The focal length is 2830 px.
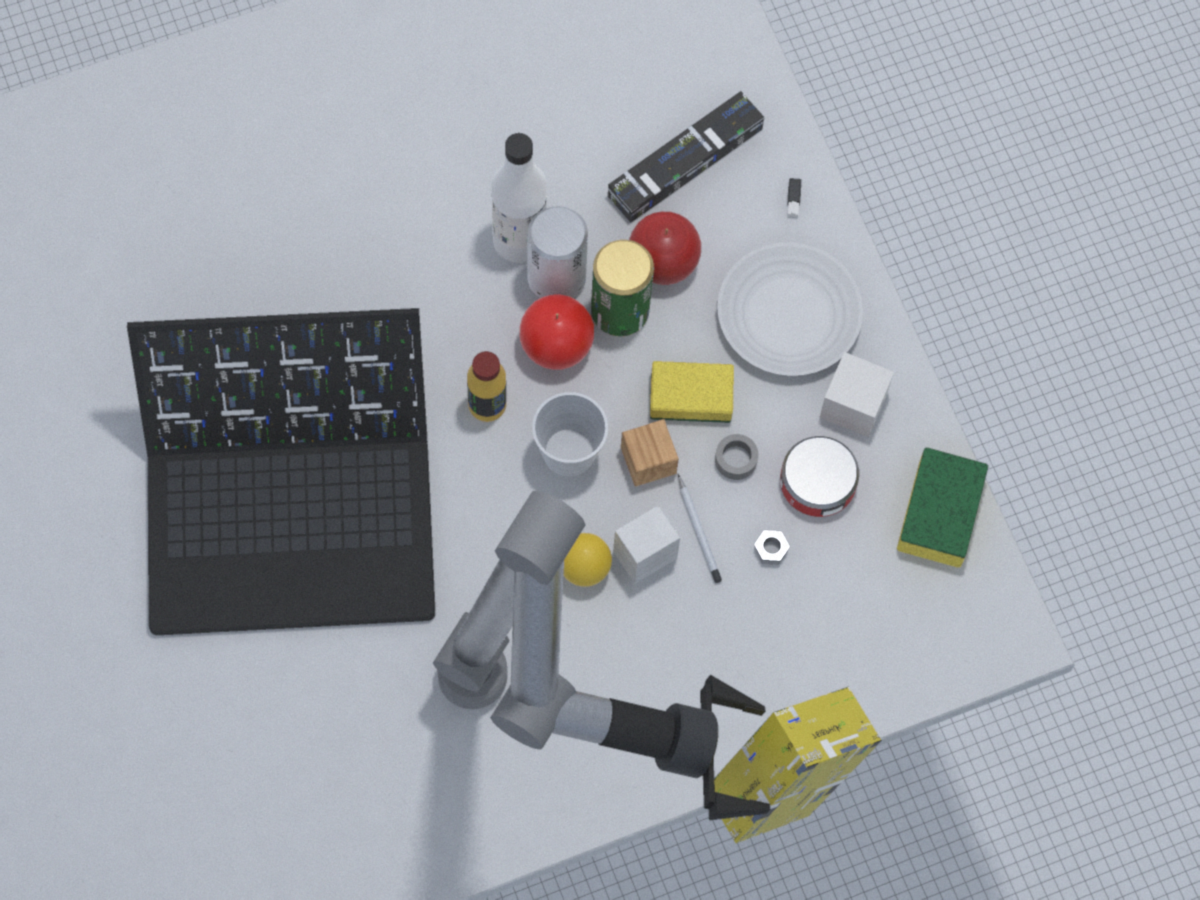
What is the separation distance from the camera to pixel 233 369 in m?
3.019

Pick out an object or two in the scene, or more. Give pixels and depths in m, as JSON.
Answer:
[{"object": "laptop", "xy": [285, 471], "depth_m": 3.095}]

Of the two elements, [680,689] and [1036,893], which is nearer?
[680,689]

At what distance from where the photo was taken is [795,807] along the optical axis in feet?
8.934

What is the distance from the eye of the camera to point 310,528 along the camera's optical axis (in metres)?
3.071

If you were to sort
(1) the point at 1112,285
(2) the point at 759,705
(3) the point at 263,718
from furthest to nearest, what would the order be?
(1) the point at 1112,285
(3) the point at 263,718
(2) the point at 759,705

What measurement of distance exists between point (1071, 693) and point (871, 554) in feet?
2.664

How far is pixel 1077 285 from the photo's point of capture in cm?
401.6

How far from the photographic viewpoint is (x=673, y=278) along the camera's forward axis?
3.156 m

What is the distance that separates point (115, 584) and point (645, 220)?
2.320ft

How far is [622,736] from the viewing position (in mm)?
2631

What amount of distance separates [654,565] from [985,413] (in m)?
1.023

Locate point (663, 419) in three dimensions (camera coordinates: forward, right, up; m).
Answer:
(3.090, 0.069, 0.033)

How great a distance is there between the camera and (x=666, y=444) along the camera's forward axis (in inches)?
121.19

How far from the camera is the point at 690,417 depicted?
3.130 metres

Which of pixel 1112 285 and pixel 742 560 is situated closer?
pixel 742 560

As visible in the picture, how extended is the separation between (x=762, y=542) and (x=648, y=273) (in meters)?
0.317

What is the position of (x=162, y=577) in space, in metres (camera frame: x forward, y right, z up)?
(3.048, -0.471, -0.137)
